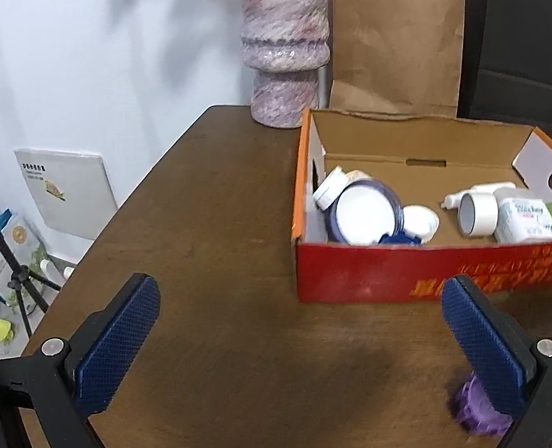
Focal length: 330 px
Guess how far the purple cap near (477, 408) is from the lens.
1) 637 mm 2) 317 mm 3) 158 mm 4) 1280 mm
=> 3
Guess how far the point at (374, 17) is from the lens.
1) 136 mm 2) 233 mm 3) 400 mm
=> 3
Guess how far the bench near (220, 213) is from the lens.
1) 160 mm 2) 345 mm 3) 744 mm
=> 2
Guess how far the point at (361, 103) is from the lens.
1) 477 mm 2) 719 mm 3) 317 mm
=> 1
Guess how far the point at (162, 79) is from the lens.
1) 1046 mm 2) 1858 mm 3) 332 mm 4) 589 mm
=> 4
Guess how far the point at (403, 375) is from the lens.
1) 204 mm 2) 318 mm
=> 1
